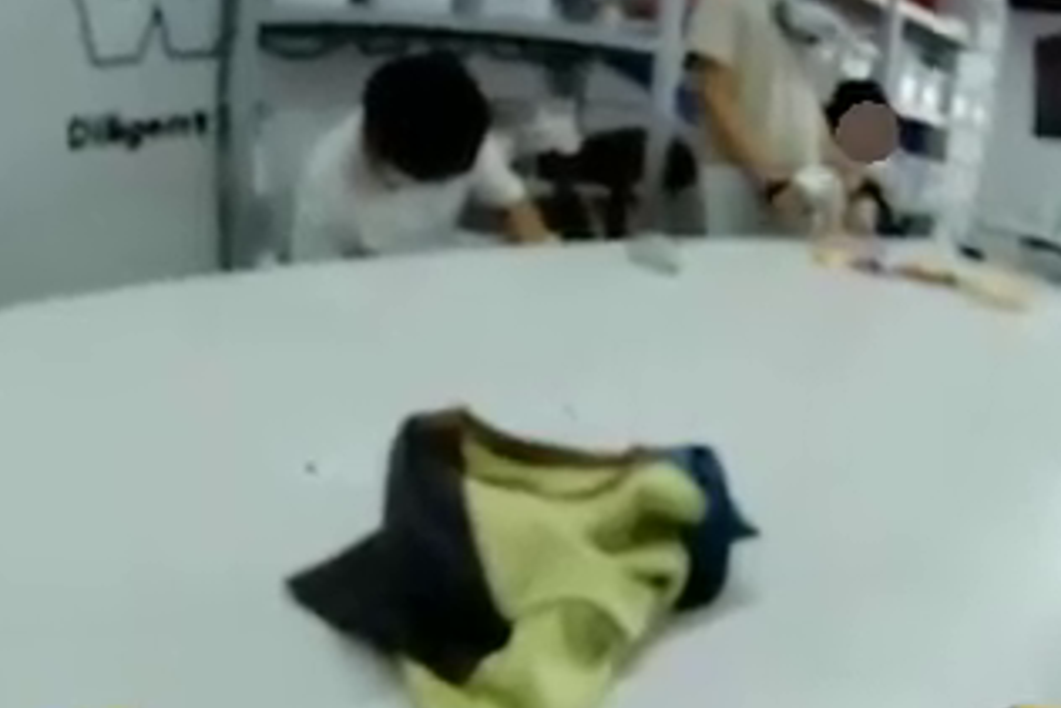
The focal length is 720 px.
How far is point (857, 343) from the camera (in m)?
0.934
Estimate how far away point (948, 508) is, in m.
0.541
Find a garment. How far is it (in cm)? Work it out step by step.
Location: (525, 562)
Opposite edges: (403, 425), (629, 650)
Size in the image = √((629 - 403)² + (650 - 425)²) = 319 px
Physical size ≈ 17.6 cm
Depth = focal length × physical size / size in the image = 720 × 17.6 / 319 = 39.7 cm
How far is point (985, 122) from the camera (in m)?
4.243
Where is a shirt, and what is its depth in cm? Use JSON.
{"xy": [740, 31], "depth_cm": 157.9}
